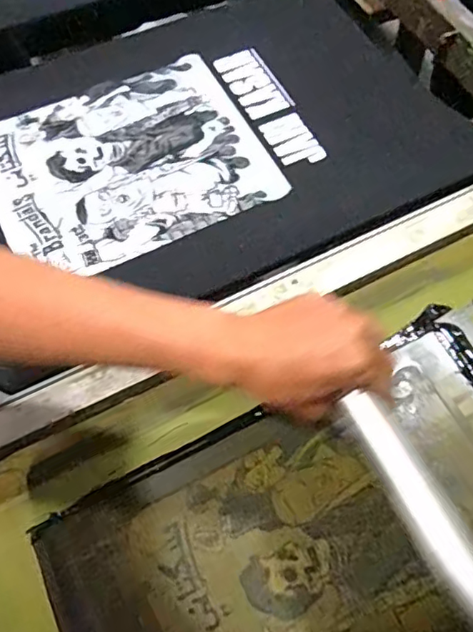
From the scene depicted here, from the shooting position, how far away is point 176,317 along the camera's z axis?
37.9 centimetres

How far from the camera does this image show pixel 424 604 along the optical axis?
1.579ft

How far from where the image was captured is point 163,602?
470mm

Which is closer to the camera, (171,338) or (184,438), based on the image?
(171,338)

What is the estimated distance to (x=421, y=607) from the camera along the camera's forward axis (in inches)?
18.89

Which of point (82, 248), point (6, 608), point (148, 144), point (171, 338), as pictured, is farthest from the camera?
point (148, 144)

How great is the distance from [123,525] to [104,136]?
1.450ft

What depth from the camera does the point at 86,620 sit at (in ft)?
1.522

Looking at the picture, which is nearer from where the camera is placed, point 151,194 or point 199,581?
point 199,581

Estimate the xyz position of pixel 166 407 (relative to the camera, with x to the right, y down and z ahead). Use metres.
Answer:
(-0.067, 0.085, 0.533)

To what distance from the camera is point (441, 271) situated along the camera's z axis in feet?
2.014

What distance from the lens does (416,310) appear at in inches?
23.77

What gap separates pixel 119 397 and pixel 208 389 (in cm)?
8.5

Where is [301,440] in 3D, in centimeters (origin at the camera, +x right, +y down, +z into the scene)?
(5.9, 11.3, 52.7)

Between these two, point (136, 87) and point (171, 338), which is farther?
point (136, 87)

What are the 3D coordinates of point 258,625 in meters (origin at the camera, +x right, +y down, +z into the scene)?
(0.017, 0.247, 0.469)

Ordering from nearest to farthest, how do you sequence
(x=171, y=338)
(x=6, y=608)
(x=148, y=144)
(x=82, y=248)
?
(x=171, y=338)
(x=6, y=608)
(x=82, y=248)
(x=148, y=144)

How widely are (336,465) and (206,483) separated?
119 mm

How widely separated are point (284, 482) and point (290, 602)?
0.093 m

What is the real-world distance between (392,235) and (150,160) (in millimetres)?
293

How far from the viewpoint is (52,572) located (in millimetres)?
474

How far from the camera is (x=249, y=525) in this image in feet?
1.640

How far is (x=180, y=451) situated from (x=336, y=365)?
204mm
